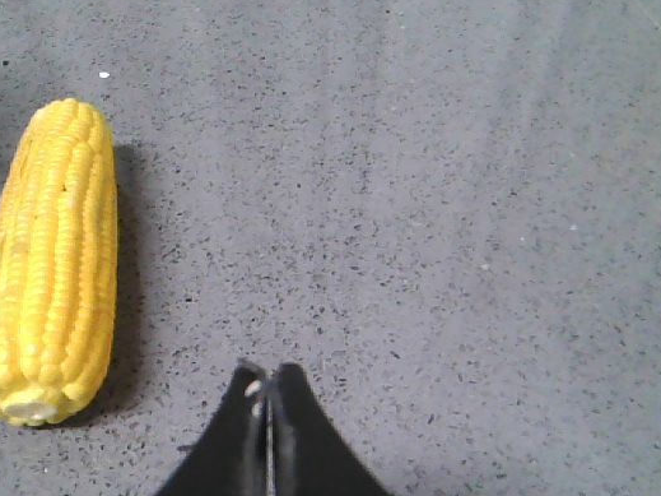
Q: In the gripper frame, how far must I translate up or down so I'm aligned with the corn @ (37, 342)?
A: 3.4 cm down.
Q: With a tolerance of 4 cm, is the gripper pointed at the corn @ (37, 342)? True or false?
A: False.
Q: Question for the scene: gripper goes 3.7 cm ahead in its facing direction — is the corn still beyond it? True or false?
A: True.
